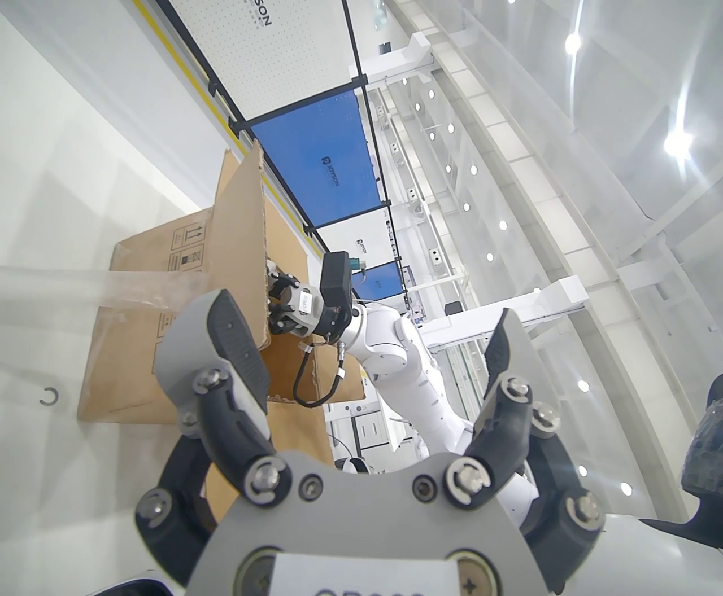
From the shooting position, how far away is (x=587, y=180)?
416.3 cm

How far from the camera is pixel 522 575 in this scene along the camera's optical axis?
4.5 cm

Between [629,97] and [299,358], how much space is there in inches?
204.19

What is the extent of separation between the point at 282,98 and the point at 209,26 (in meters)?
0.63

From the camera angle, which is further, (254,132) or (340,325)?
(254,132)

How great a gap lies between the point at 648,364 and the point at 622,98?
374.3 cm

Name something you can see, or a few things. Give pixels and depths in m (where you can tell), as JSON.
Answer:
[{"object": "box", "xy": [186, 254], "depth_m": 0.311}, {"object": "small metal clip ring", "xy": [50, 395]}]

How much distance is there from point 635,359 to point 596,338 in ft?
2.12

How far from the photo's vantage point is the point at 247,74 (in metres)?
1.91

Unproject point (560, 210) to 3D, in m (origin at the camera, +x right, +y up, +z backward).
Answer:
(3.293, 1.506, -4.527)

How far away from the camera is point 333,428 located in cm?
261.9

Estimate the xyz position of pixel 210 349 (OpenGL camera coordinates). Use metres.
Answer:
(-0.049, -0.016, -0.082)

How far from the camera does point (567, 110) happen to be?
4070 mm

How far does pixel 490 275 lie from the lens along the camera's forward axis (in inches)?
249.84

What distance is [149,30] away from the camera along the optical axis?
1.40 meters

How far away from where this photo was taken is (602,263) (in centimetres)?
418.5

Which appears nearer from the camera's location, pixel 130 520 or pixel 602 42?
pixel 130 520
